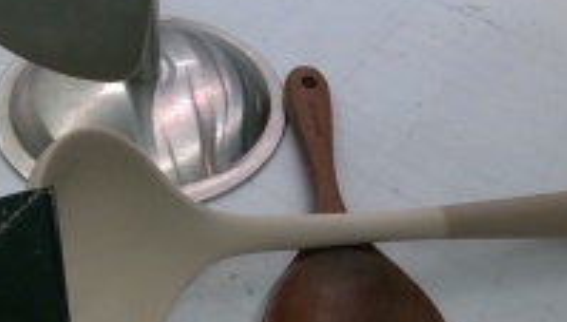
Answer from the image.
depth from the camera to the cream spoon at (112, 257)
about 23.4 cm
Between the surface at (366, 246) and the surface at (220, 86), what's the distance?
about 12.4 cm
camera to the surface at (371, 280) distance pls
about 24.7 cm
